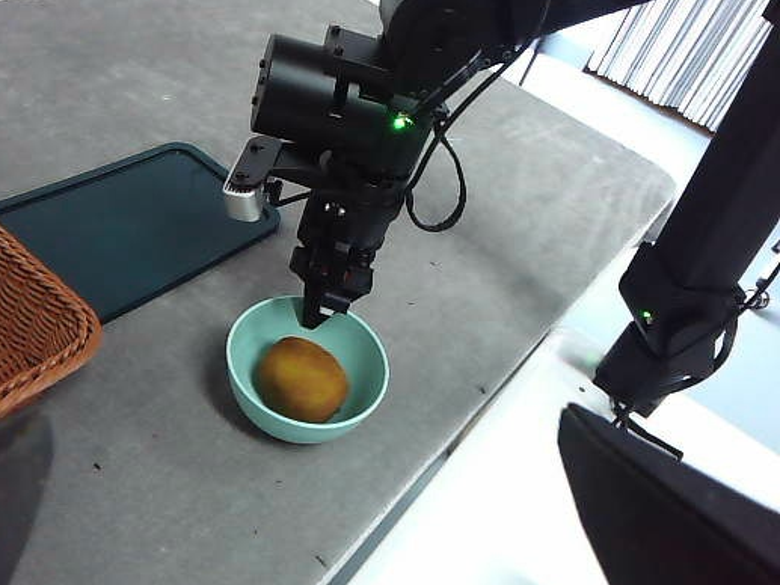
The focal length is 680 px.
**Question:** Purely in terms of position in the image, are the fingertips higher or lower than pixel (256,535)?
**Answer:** The fingertips are higher in the image.

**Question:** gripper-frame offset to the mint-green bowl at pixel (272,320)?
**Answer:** It's 30 mm to the left, 163 mm down and 387 mm forward in the gripper's frame.

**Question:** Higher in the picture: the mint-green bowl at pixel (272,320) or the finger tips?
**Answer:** The mint-green bowl at pixel (272,320) is higher in the picture.

